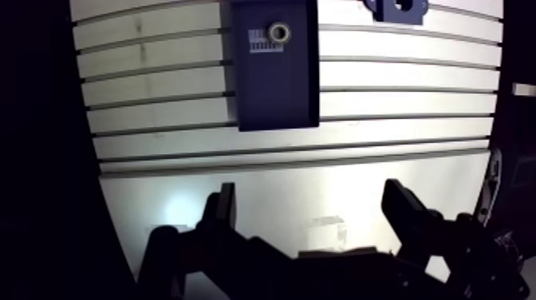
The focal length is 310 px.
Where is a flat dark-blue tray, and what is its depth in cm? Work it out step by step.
Position in the image: (275, 92)
Edges: (234, 65), (318, 63)
Size in the image = sqrt((318 - 234)^2 + (65 - 63)^2) = 84 px
Real size ≈ 12.7 cm
Distance from the camera = focal length * real size / size in the image = 310 * 12.7 / 84 = 46.9 cm
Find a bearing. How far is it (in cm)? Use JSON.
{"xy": [279, 33], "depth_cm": 43.0}
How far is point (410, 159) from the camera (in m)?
0.521
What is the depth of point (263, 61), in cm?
44.8
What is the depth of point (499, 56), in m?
0.448
